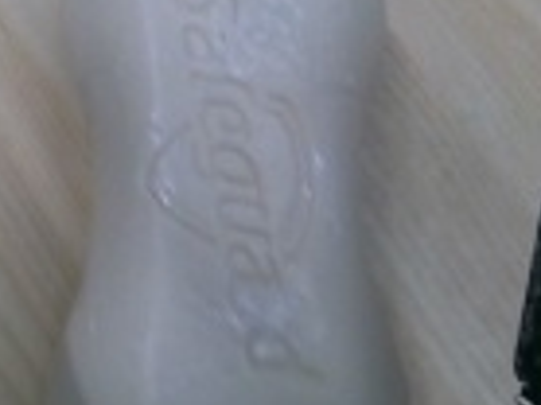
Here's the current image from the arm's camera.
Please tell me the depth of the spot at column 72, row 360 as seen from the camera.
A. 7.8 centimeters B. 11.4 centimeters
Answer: B. 11.4 centimeters
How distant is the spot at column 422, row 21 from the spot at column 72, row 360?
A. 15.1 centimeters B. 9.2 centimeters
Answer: B. 9.2 centimeters
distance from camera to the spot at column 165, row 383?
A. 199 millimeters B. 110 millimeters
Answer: B. 110 millimeters
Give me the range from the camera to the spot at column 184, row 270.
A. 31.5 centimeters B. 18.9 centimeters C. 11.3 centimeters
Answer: C. 11.3 centimeters
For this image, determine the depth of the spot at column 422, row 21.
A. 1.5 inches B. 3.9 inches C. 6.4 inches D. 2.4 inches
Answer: C. 6.4 inches
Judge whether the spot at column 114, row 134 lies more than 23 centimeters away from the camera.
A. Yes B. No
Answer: B. No
